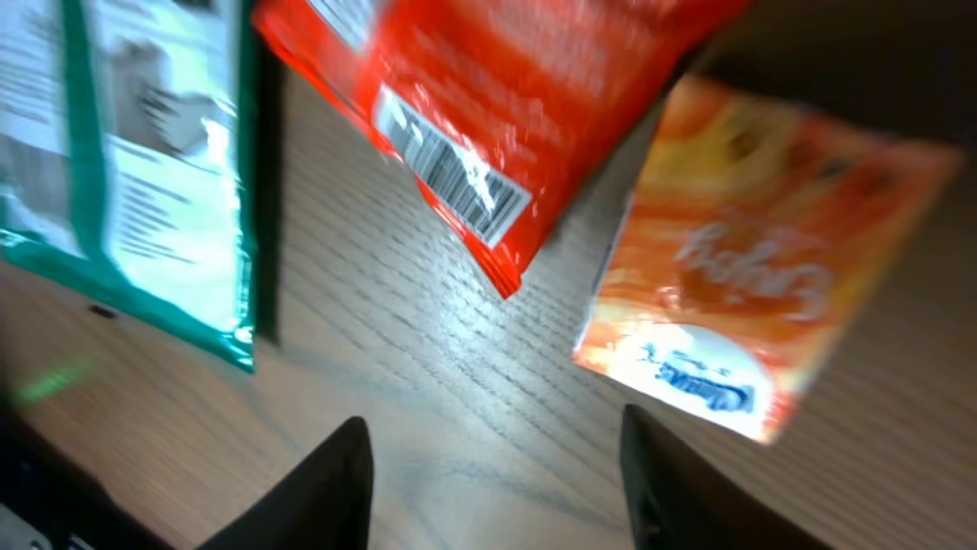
The orange box located at (x=782, y=199) stays still: does the gripper need to go right to line up with it? Yes or no?
Answer: yes
Where is the orange box located at (x=782, y=199) vertically in the frame compared to the red pouch located at (x=496, y=90), up or down?
Answer: down
If the robot picked up the red pouch located at (x=496, y=90), which horizontal direction would it need to carry it to reach the orange box located at (x=782, y=199)?
Answer: right
